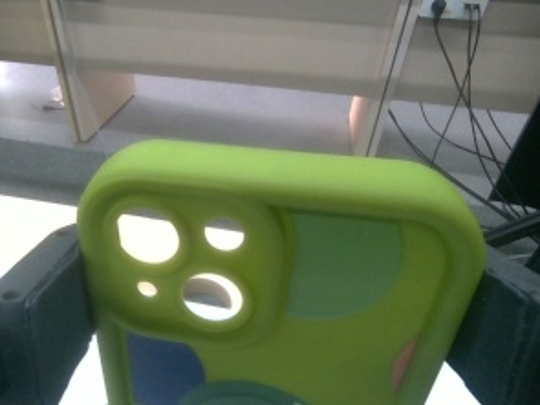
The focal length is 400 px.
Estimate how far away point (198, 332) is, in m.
0.085
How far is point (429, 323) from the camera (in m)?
0.077
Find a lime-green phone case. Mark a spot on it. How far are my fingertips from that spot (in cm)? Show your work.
Where the fingertips would meet: at (249, 237), depth ≈ 11.2 cm
Lime-green phone case: at (288, 297), depth ≈ 8.0 cm
Ahead = object depth - fingertip depth = 8.0 - 11.2 = -3.2 cm
Right of the fingertips ≈ 0.5 cm
Down from the fingertips ≈ 1.0 cm
Total distance = √(ahead² + right² + down²) = √((-3.2)² + 0.5² + 1.0²) = 3.4 cm
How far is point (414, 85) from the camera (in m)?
1.313
